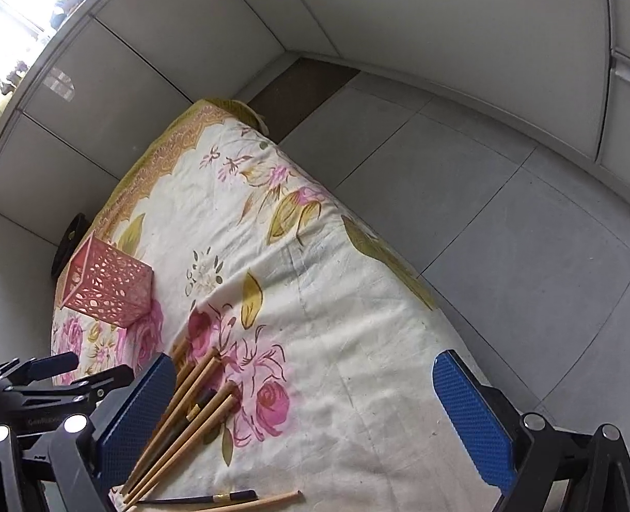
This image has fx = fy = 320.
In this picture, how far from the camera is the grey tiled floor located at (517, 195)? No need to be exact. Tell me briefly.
Roughly 491 mm.
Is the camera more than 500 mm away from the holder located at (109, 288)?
no
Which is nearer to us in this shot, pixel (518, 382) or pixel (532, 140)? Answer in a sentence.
Pixel (518, 382) is the nearer one.
